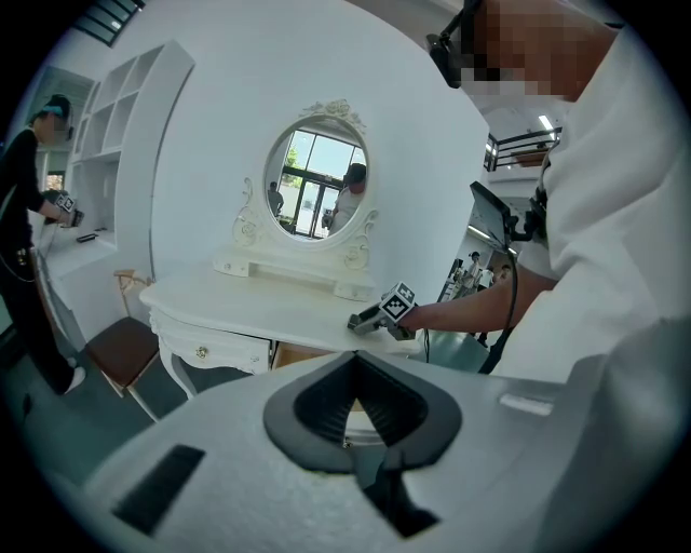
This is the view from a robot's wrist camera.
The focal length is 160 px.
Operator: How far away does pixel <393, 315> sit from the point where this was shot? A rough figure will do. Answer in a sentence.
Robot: From the lens, pixel <393, 315> is about 0.43 metres away.
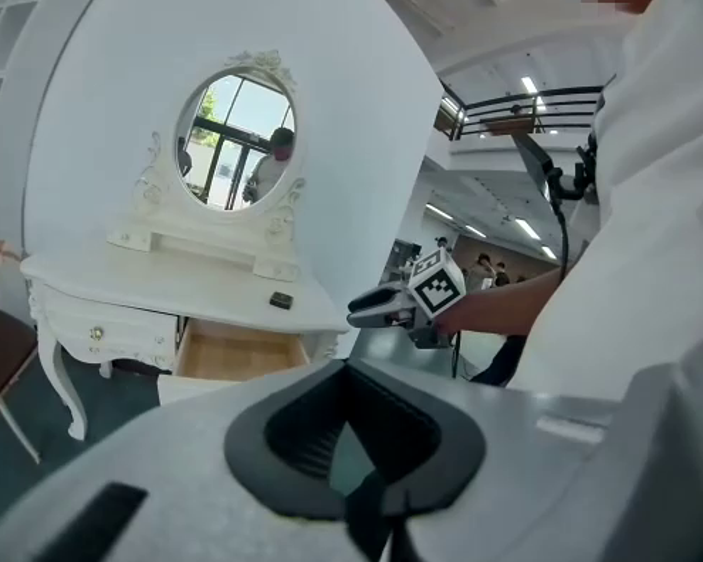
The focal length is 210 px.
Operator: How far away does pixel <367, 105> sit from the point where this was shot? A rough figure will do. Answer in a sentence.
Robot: From the lens, pixel <367, 105> is about 0.86 metres away.
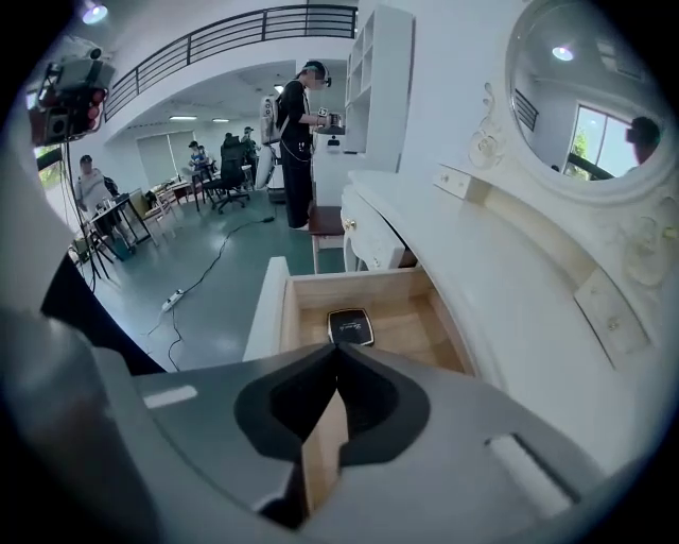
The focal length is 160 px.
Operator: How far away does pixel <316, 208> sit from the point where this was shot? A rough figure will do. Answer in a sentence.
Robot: From the lens, pixel <316, 208> is about 1.14 metres away.
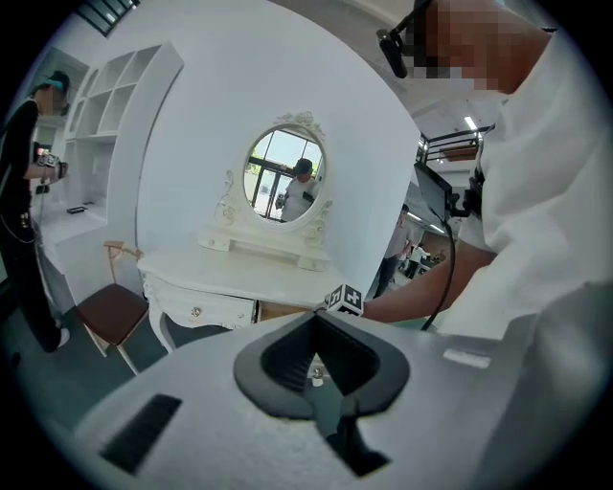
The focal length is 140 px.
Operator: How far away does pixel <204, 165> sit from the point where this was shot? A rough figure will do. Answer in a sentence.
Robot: From the lens, pixel <204, 165> is about 0.65 metres away.
